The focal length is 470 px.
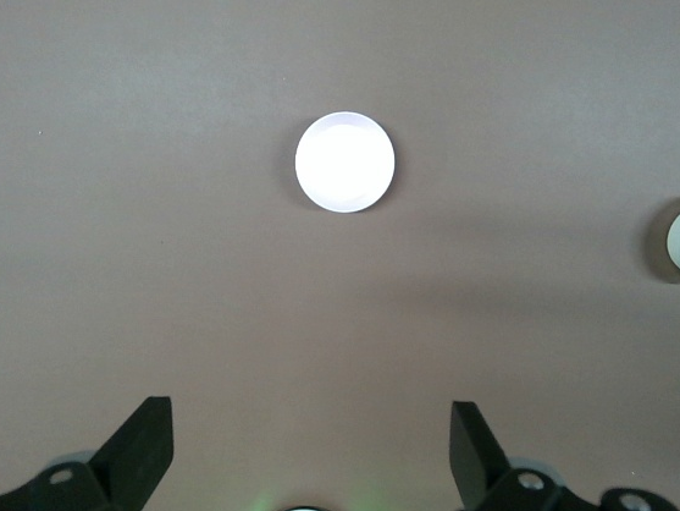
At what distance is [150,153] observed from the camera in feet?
2.016

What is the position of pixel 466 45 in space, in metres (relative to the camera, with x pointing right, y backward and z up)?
(0.157, -0.577, 0.258)

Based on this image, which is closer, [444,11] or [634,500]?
[634,500]

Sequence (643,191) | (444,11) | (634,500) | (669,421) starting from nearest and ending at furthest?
1. (634,500)
2. (444,11)
3. (643,191)
4. (669,421)

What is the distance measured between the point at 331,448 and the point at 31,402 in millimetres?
449

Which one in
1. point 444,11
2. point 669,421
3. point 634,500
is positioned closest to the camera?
point 634,500

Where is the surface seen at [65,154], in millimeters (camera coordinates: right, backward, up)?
(-361, -617, 133)

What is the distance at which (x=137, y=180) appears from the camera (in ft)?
2.042

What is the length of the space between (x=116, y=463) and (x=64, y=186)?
2.016 ft

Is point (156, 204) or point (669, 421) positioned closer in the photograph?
point (156, 204)

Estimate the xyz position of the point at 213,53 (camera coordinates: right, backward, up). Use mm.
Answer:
(-159, -586, 252)

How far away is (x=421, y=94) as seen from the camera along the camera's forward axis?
592mm

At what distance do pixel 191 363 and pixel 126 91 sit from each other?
37.7 cm

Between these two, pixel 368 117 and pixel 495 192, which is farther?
pixel 495 192

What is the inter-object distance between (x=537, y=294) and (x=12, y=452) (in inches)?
31.80

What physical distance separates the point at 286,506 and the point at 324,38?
67.2 cm

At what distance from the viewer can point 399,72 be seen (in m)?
0.587

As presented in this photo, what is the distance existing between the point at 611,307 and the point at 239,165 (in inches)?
21.11

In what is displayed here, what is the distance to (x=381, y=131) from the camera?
581 mm

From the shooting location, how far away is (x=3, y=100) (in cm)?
60.4

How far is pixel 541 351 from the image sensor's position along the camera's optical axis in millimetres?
658

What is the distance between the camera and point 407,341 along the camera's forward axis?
66.1cm

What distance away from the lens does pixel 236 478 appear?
718 millimetres
